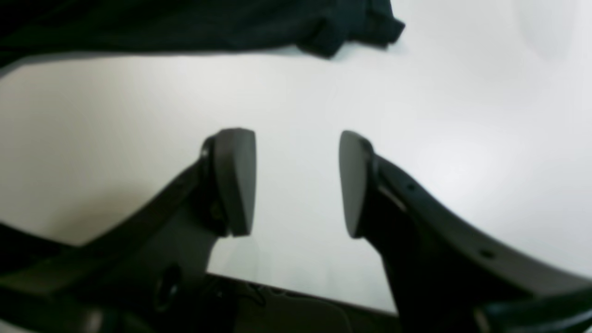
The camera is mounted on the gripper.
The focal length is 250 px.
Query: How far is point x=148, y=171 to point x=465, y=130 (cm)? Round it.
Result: Just about 26 cm.
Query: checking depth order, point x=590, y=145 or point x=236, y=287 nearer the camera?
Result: Point x=236, y=287, by the look of it.
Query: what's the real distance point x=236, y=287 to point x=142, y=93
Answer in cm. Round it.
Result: Somewhere around 16 cm.
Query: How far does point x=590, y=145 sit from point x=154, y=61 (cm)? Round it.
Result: Best guess: 38 cm.
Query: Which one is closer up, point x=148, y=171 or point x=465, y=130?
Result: It looks like point x=148, y=171 is nearer.
